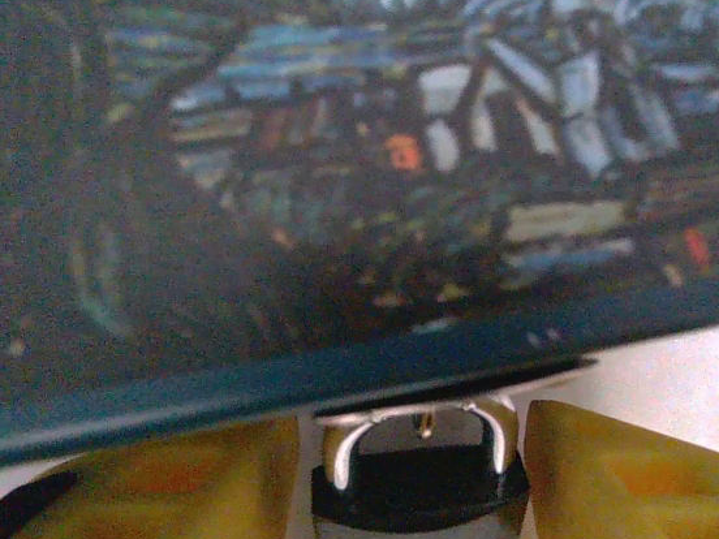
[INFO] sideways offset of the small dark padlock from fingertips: 5mm right.
